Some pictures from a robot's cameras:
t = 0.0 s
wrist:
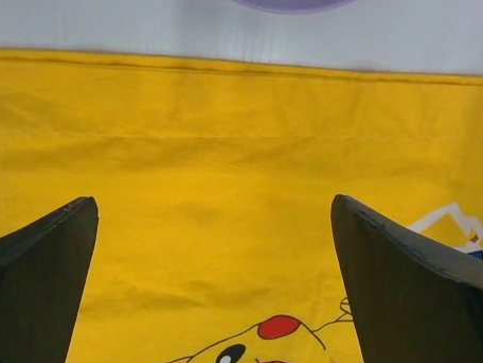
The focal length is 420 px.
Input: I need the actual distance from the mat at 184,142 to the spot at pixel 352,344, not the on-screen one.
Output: ~261 millimeters
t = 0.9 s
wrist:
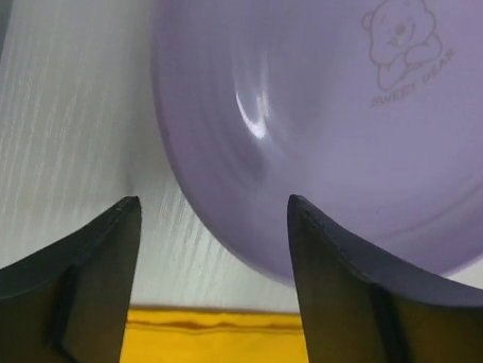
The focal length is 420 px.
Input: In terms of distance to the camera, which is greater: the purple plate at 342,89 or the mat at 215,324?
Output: the mat
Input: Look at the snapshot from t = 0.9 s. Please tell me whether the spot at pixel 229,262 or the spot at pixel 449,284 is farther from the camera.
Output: the spot at pixel 229,262
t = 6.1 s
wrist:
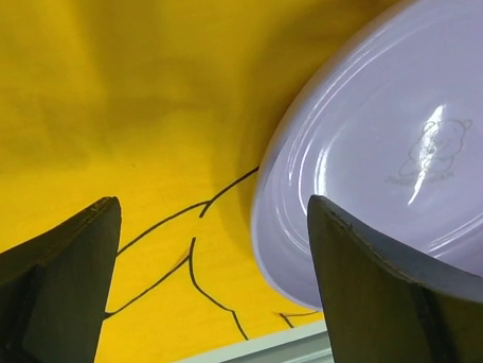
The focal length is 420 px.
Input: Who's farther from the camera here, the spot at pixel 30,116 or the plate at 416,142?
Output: the plate at 416,142
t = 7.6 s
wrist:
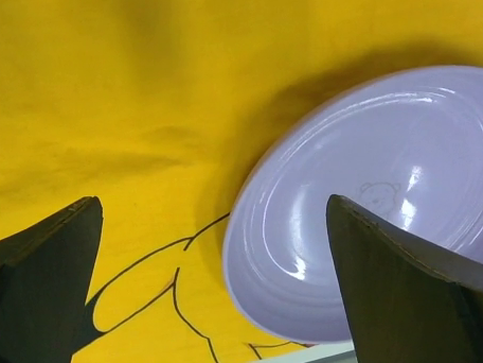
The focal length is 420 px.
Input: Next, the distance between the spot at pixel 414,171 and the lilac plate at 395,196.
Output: ~19 millimeters
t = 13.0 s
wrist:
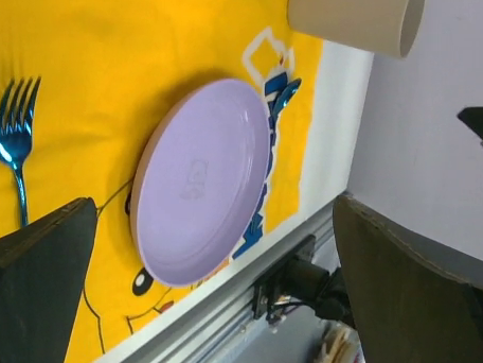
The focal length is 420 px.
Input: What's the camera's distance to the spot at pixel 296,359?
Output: ~941 millimeters
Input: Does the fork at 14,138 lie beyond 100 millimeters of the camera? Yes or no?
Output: yes
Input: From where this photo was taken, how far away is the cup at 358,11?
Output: ~409 millimeters
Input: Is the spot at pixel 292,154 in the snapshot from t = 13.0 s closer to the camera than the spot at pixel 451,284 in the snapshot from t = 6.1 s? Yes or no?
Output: no
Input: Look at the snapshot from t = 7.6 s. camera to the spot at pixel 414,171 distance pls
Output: ~255 millimeters
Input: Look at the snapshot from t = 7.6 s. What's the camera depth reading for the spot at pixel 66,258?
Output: ~113 millimeters
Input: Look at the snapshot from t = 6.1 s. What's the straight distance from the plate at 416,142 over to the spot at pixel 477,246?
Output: ~99 millimeters
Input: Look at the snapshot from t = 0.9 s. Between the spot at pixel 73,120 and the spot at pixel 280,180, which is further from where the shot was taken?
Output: the spot at pixel 280,180
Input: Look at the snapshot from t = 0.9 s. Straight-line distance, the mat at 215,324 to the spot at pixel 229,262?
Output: ~33 millimeters
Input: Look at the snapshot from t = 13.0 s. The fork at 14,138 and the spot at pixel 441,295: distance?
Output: ~231 millimeters
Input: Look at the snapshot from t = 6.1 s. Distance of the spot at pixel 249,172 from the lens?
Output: ~187 millimeters
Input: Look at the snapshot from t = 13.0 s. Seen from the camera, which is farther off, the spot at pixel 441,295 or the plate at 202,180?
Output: the plate at 202,180
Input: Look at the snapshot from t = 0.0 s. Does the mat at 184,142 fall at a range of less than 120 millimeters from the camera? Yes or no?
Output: no
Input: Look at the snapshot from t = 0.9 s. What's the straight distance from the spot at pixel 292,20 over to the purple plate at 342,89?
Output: ~35 millimeters
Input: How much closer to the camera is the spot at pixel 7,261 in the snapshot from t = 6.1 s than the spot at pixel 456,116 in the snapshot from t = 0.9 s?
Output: 100 millimeters
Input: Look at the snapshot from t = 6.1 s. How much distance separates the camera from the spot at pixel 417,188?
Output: ~226 millimeters
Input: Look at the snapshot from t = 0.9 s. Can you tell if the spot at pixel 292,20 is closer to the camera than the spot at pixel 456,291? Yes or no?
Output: no
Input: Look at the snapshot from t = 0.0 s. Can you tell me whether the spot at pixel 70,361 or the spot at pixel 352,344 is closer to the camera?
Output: the spot at pixel 70,361
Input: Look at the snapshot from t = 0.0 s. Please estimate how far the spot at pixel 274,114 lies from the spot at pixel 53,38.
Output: ~147 millimeters
